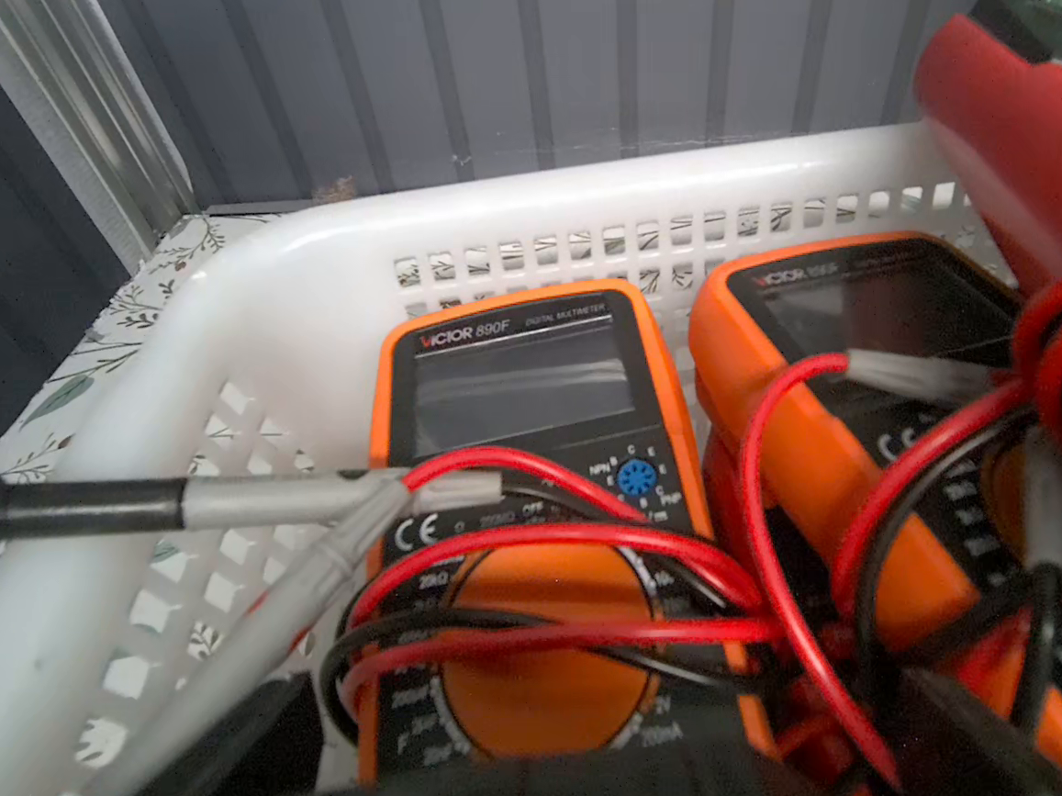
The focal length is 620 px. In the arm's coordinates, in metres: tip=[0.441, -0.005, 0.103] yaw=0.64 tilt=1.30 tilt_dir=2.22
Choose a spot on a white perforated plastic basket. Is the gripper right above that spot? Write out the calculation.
White perforated plastic basket: at (77, 646)
Going straight down, the gripper lands at: (602, 736)
Offset right in the image ≈ -0.089 m
Offset up in the image ≈ 0.010 m
Image right, in the arm's axes = (cos(yaw), sin(yaw)) = (cos(0.64), sin(0.64)) = (0.802, 0.597)
Image up, in the arm's axes = (-sin(yaw), cos(yaw)) = (-0.597, 0.802)
Move = offset right × image right + offset up × image up = -0.089 × (0.802, 0.597) + 0.010 × (-0.597, 0.802) = (-0.077, -0.045) m
New position = tip + move = (0.441, -0.005) + (-0.077, -0.045) = (0.364, -0.050) m
Length of the move = √((-0.077)² + (-0.045)²) = 0.089 m
Lined up (within 0.02 m)? 0.089 ≥ 0.02, so no
